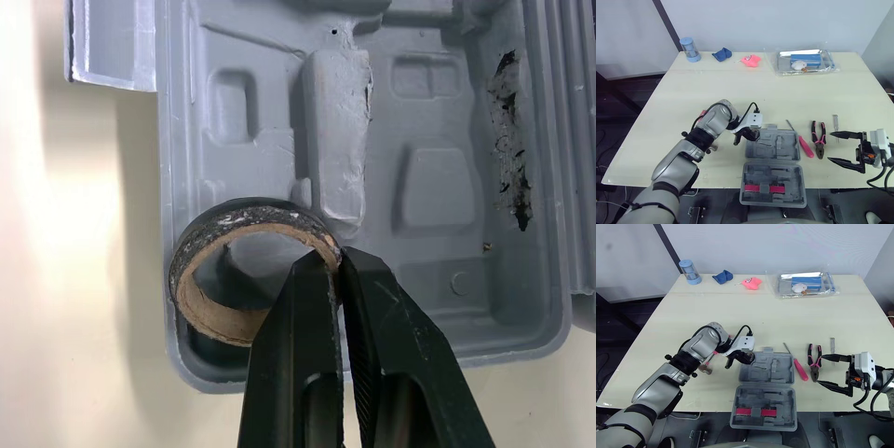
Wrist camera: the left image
Prompt: I need the actual distance from the spot at (135,379) to the spot at (67,59), not the on-screen one. Tell me briefly.
Response: Somewhere around 92 millimeters.

Prompt: How far do you reckon the tape roll located at (247,222) is from the spot at (296,103)? Tell me briefly.
Response: approx 47 millimeters

Prompt: how far away is the tape roll located at (247,222) from the camera in this shot
Tell me briefly.
Response: I'd estimate 87 millimeters.

Prompt: Judging from the image, how far is the spot at (71,369) from the spot at (92,386)? Tell me briefly.
Response: About 8 millimeters.

Prompt: So how far away from us is the spot at (296,103) in this picture? Tell me briefly.
Response: Roughly 115 millimeters from the viewpoint.

